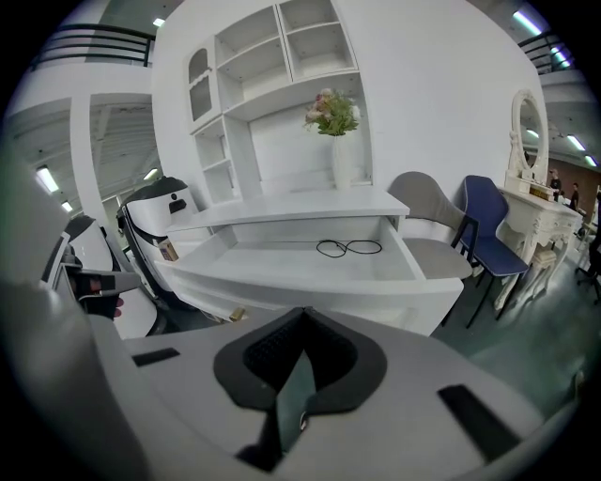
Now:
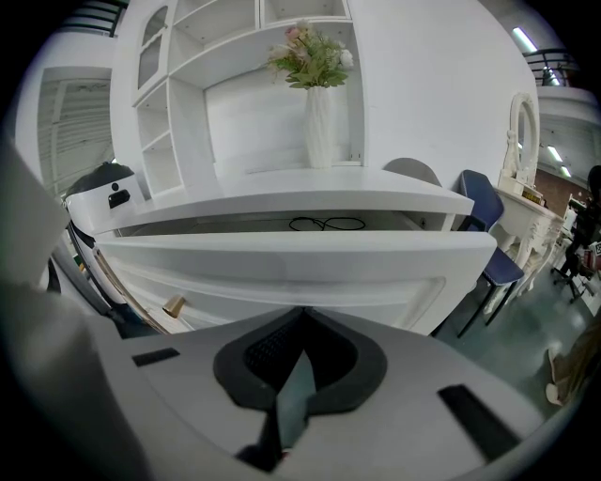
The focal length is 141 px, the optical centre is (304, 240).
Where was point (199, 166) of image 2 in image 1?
[251, 184]
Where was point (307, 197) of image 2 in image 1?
[338, 211]
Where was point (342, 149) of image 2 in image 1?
[360, 170]
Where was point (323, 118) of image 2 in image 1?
[343, 158]
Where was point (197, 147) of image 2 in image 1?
[249, 170]
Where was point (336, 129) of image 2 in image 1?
[354, 153]
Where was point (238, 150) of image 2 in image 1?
[279, 171]
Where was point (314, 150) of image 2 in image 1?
[338, 178]
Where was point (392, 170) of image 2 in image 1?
[399, 183]
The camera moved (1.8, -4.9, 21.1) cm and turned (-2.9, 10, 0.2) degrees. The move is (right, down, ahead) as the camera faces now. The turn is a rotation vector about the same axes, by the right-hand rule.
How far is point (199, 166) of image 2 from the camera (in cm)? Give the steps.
In image 1: (251, 184)
Lens distortion: too large to triangulate
Depth by eye ≈ 53.4 cm
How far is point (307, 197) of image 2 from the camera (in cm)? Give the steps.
In image 1: (338, 211)
Lens distortion: small
Corrected for the turn = (338, 211) rotated by (2.9, -10, -0.2) degrees = (313, 204)
Parallax in y = 204 - 197 = 7 px, too small to triangulate
Depth by eye ≈ 10.3 cm
